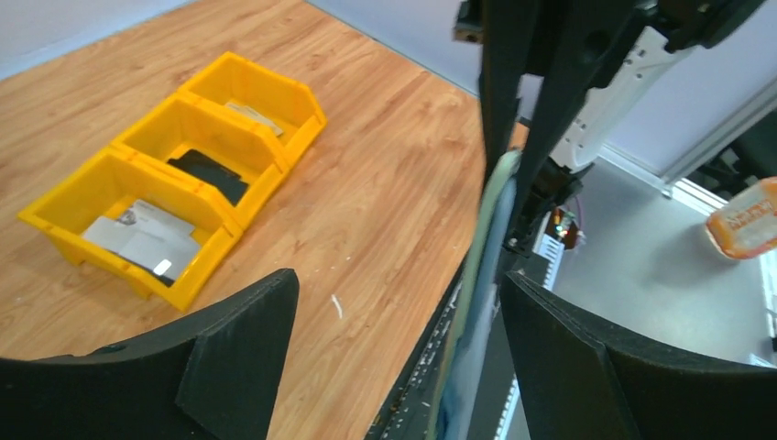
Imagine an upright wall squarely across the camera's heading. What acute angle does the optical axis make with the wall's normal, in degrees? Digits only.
53
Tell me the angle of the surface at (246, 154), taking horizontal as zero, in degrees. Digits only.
88
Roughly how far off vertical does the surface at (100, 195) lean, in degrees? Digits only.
4
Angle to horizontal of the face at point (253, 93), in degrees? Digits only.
86
